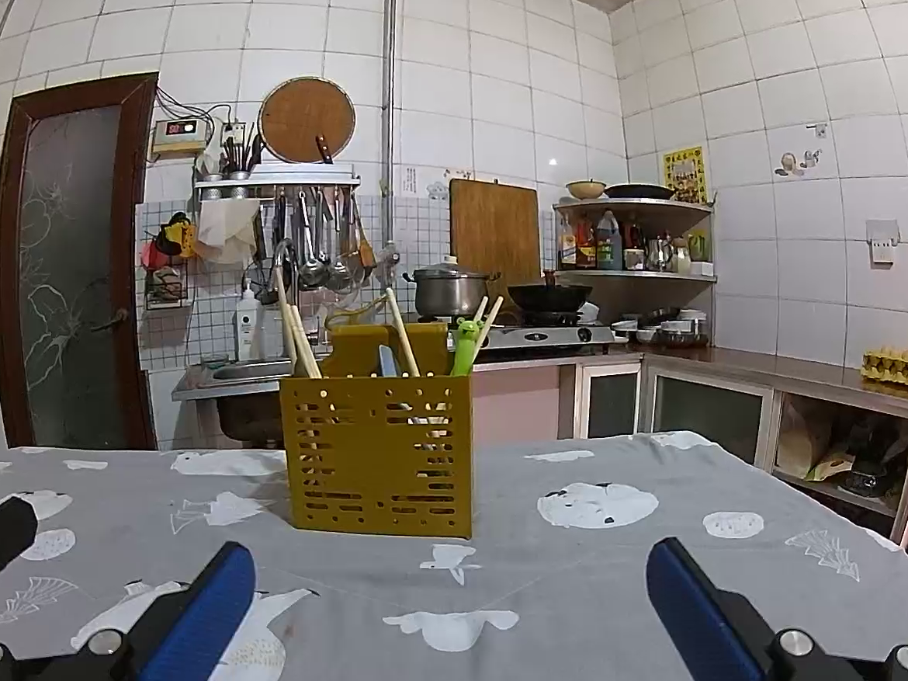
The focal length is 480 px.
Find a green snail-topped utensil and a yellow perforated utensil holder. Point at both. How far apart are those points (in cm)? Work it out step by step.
Green snail-topped utensil: at (465, 346), depth: about 40.8 cm
Yellow perforated utensil holder: at (380, 456), depth: about 36.7 cm
Offset across the image: about 11.2 cm
Depth offset = 40.8 - 36.7 = 4.1 cm
Distance = sqrt(offset across the image^2 + depth offset^2) = sqrt(11.2^2 + 4.1^2) = 11.9 cm
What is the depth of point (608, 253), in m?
1.978
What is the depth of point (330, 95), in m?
1.512
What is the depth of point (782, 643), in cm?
5.9
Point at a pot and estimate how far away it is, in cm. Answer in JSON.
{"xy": [450, 288], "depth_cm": 147.7}
